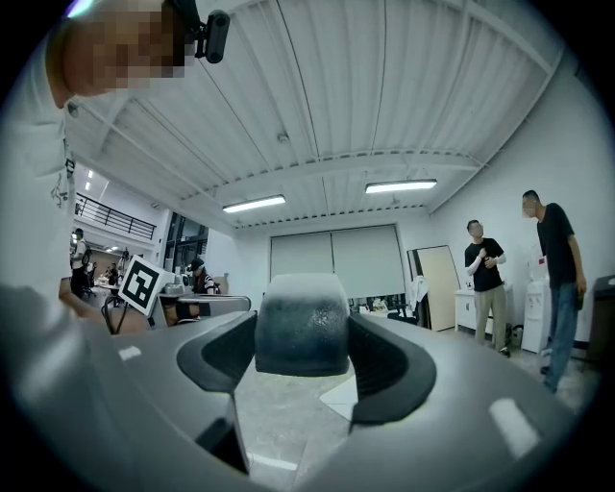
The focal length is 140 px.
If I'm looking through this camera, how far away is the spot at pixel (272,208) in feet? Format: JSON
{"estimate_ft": 11.0}
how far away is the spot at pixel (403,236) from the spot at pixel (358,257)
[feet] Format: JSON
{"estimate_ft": 4.3}
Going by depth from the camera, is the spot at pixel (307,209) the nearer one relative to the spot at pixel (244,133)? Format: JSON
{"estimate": false}
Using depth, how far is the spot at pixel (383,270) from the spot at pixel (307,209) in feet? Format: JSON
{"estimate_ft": 8.3}
